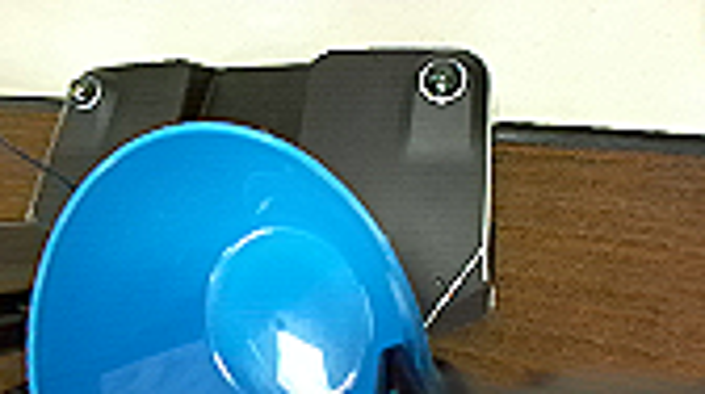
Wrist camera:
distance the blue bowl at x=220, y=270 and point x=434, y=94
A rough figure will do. About 0.33m
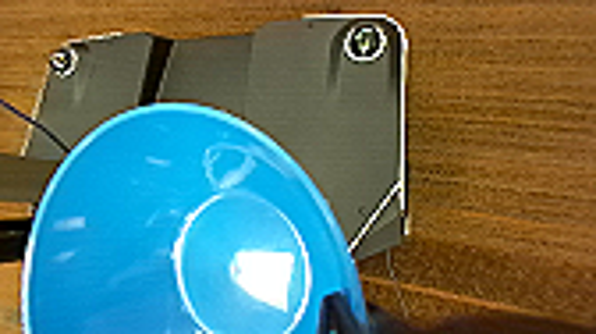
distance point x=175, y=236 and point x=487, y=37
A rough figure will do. About 0.62m
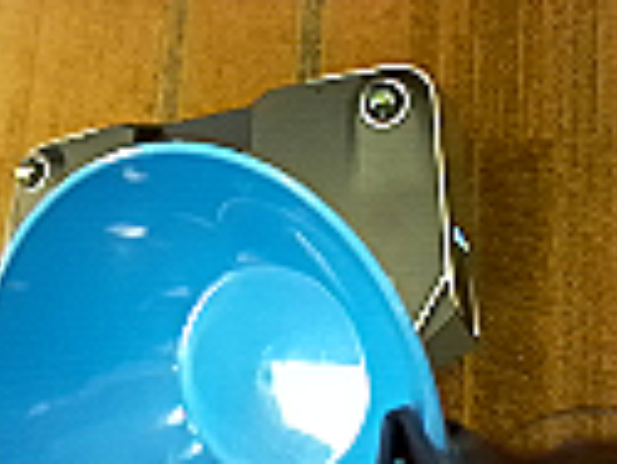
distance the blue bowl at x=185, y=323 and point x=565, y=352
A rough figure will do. About 0.62m
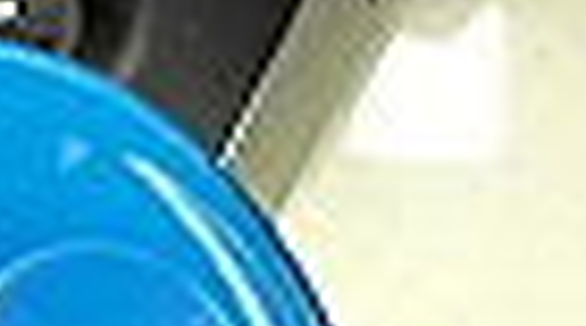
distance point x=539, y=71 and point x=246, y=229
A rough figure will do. About 0.62m
